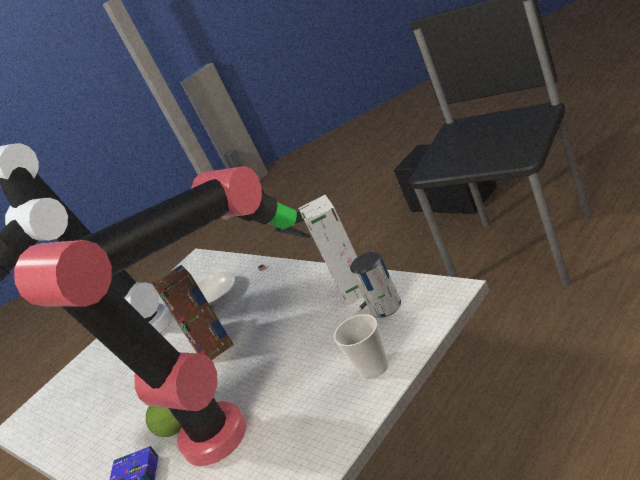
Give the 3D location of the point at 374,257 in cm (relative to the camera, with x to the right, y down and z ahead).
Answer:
(10.7, 3.4, 145.1)

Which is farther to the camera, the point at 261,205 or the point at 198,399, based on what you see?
the point at 261,205

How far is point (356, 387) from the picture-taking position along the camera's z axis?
1.347 metres

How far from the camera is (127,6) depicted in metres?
3.798

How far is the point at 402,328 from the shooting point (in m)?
1.435

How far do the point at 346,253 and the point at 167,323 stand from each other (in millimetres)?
543

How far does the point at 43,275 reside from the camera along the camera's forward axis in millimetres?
1090

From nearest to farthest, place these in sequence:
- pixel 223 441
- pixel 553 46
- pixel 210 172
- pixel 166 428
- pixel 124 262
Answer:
1. pixel 124 262
2. pixel 223 441
3. pixel 166 428
4. pixel 210 172
5. pixel 553 46

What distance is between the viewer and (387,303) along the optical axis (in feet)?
4.815

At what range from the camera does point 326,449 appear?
4.097 feet

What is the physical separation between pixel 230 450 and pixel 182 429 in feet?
0.388

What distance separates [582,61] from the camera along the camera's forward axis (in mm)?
3751

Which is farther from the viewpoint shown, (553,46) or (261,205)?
(553,46)

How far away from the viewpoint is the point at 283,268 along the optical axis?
5.967 ft

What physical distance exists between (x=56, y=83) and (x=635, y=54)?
114.24 inches

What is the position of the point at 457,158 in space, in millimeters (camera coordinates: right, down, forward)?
(447, -265, 2409)

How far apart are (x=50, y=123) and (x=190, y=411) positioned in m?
3.006
